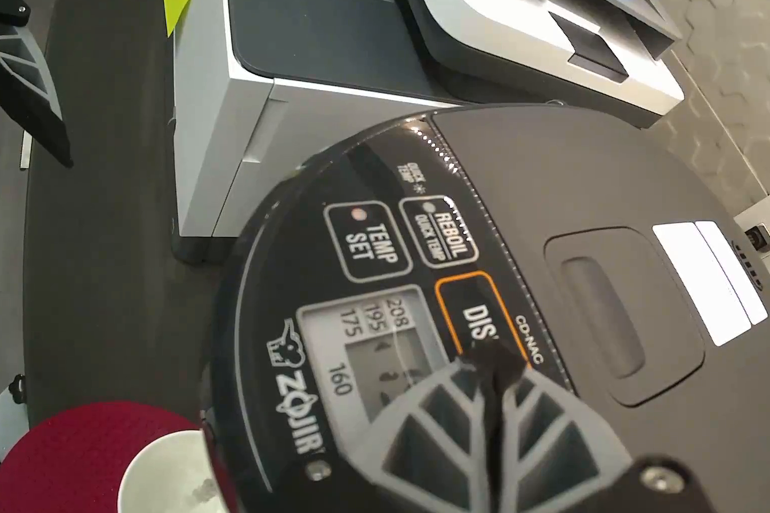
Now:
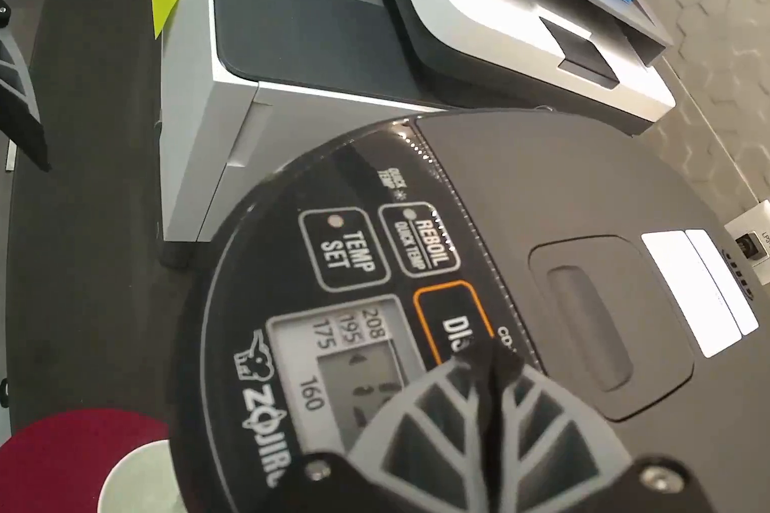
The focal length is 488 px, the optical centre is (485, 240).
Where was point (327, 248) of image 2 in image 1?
[351, 240]
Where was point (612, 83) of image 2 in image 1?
[622, 77]
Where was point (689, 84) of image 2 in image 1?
[697, 78]
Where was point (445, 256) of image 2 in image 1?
[464, 247]
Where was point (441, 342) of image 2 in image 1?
[462, 330]
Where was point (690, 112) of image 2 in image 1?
[698, 105]
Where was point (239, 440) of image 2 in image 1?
[273, 424]
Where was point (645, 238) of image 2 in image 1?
[656, 229]
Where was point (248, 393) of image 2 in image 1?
[281, 378]
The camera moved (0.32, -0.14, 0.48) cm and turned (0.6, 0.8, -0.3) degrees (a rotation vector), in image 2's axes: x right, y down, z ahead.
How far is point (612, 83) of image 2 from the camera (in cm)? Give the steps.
Match in image 1: (622, 77)
Lens distortion: small
Without the rotation = (622, 77) rotated by (-0.6, -0.8, 0.3) degrees = (615, 84)
Parallax in x = 615 − 612 = 3 px, too small to triangulate
Estimated depth ≈ 37.7 cm
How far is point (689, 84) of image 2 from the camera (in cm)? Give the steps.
Match in image 1: (697, 78)
Lens distortion: small
Without the rotation = (697, 78) rotated by (-0.6, -0.8, 0.3) degrees = (689, 86)
Parallax in y = 86 − 84 = 2 px, too small to triangulate
Estimated depth ≈ 55.2 cm
